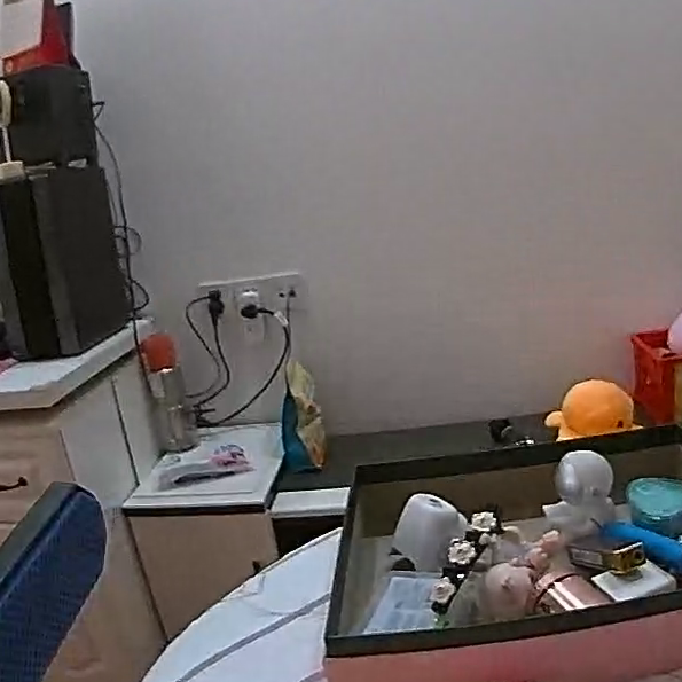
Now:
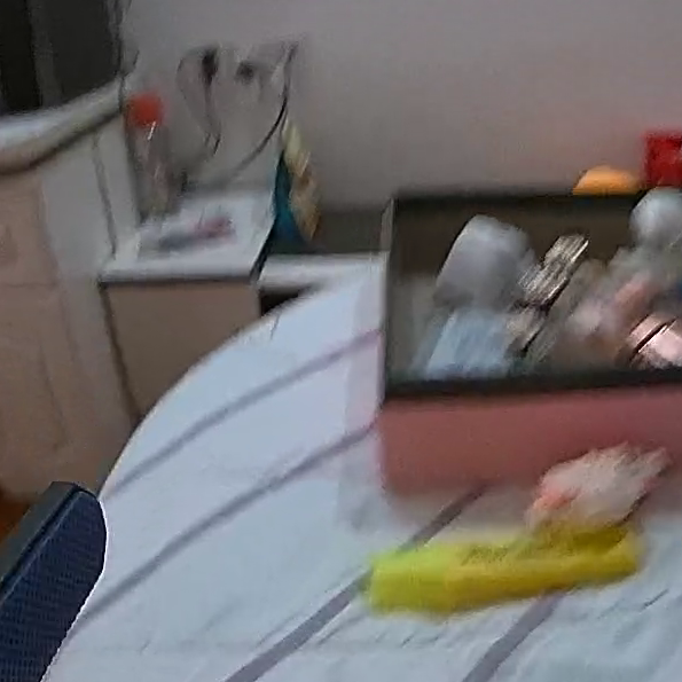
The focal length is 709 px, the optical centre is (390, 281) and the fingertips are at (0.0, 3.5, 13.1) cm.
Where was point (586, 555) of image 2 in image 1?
out of view
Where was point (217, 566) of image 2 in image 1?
out of view
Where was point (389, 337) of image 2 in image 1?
[337, 602]
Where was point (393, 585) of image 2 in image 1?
out of view
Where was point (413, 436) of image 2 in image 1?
[352, 679]
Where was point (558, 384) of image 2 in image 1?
[464, 635]
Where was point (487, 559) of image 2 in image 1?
out of view
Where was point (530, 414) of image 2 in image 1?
[445, 657]
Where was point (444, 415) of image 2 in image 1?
[376, 663]
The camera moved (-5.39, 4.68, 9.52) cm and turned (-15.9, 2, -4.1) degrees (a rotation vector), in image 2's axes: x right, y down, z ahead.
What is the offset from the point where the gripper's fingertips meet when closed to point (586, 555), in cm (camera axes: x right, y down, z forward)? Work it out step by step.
Same point in image 1: out of view, so can't triangulate
Depth by eye ≈ 24.2 cm
Right of the camera ≈ 7.3 cm
Down from the camera ≈ 10.2 cm
From the fingertips = (right, down, depth) - fingertips = (7.3, 10.2, 24.2) - (0.0, 3.5, 13.1) = (7.3, 6.7, 11.1) cm
Between the fingers? no
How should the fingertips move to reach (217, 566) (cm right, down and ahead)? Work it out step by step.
Same point in image 1: out of view, so can't triangulate
Depth by eye ≈ 25.4 cm
Right of the camera ≈ -6.7 cm
Down from the camera ≈ 11.1 cm
From the fingertips = (right, down, depth) - fingertips = (-6.7, 11.1, 25.4) - (0.0, 3.5, 13.1) = (-6.7, 7.6, 12.3) cm
Between the fingers? no
